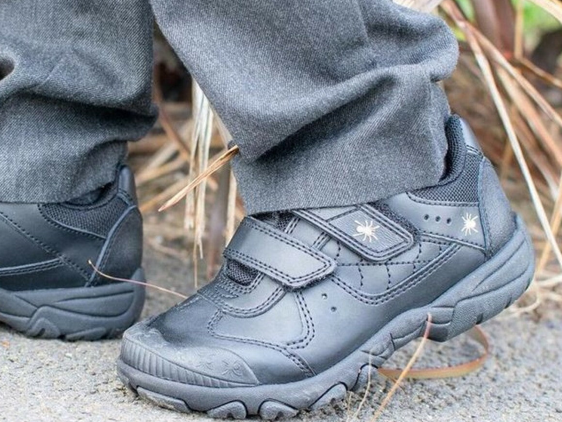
Question: 20 cm of clearance, enough for the black leather shoe seen at (x=335, y=296)?
Answer: Yes.

Question: How long would the black leather shoe seen at (x=335, y=296) be if I held it up to a ruler? A rough figure will do.
Answer: 20 cm.

Question: I'd like the real length of the rubber sole seen at (x=371, y=355), please. A rough figure will do.
Answer: 20 cm.

Question: In the real world, how wide is the velcro strap seen at (x=362, y=231)? A rough figure will do.
Answer: 2 cm.

